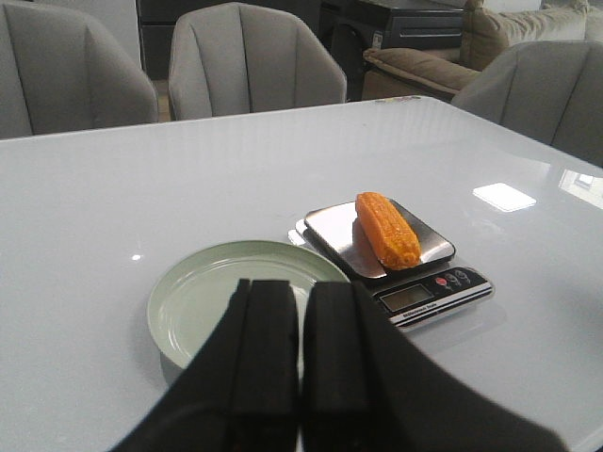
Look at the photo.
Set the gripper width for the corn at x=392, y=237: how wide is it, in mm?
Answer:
about 44 mm
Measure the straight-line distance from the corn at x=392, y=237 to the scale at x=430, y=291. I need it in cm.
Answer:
about 7.0 cm
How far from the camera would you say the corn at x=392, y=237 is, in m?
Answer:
about 0.470 m
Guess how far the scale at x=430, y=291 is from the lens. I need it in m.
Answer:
about 0.481 m
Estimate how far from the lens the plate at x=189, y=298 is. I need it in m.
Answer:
about 0.461 m
